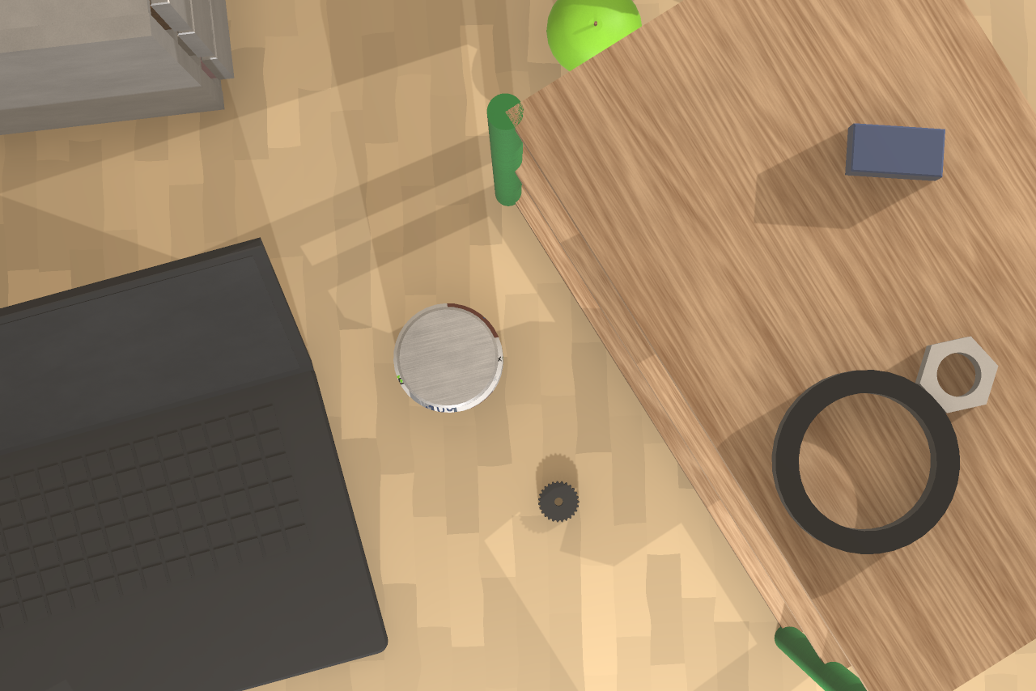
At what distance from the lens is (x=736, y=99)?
1.629 m

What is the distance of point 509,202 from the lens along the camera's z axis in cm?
221.8

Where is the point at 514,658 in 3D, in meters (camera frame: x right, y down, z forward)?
(-0.003, 0.242, 2.249)

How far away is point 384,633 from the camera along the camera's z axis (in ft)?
7.343

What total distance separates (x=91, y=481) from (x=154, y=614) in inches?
4.48

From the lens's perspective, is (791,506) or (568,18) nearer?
(791,506)

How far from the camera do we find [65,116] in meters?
2.186

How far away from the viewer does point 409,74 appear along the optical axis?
2.258 metres

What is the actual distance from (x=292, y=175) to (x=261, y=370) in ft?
0.515

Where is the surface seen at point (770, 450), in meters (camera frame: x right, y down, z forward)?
(0.141, 0.059, 1.625)

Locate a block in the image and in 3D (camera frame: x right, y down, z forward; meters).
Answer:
(895, 152), at (0.207, -0.106, 1.599)

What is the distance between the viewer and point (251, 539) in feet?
7.346

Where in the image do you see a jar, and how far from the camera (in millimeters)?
(448, 358), 2118 millimeters

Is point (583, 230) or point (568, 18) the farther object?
point (568, 18)

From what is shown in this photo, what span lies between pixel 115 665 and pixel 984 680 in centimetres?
67.0

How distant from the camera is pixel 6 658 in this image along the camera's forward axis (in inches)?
88.07

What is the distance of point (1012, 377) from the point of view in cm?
162.6

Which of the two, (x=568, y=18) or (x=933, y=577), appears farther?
(x=568, y=18)

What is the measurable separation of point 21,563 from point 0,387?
165 millimetres
